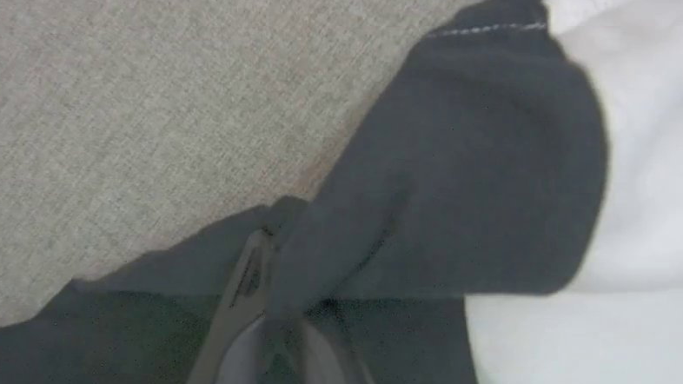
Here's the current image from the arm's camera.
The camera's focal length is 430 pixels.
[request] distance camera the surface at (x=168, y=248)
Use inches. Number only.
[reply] 5.0
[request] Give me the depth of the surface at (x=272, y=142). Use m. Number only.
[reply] 0.128
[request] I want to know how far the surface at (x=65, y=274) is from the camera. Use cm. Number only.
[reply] 12.4
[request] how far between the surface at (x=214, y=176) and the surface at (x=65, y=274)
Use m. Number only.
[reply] 0.059
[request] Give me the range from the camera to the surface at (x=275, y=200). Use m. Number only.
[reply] 0.126
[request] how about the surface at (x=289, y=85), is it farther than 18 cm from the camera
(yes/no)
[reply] No.
